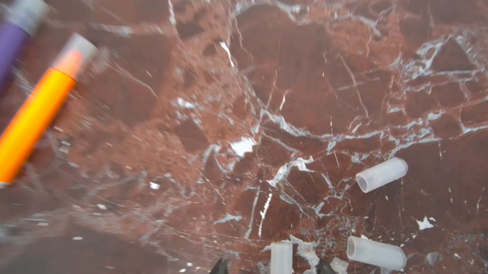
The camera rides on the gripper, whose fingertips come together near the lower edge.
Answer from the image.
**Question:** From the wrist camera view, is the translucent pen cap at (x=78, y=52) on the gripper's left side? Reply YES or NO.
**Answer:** YES

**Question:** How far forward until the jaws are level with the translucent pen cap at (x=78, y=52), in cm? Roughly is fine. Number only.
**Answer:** 14

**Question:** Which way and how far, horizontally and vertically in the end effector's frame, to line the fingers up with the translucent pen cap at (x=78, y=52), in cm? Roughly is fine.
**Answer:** 18 to the left and 8 up

